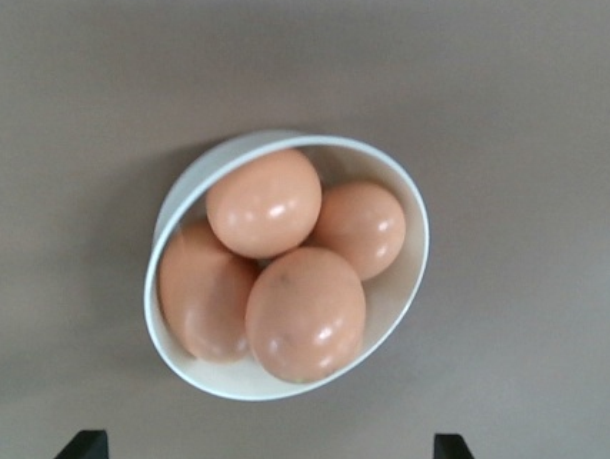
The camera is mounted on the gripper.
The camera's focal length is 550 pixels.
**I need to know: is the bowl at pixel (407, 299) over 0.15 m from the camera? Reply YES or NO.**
YES

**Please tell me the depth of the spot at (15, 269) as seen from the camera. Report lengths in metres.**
0.216 m

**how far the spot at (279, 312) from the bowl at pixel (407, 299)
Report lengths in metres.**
0.079 m

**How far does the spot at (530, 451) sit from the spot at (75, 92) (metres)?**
0.436 m

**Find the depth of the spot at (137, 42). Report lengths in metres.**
0.198 m

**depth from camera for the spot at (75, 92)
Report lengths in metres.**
0.197 m

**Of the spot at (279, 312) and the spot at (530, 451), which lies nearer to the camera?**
the spot at (279, 312)

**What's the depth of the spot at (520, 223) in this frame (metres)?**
0.319 m

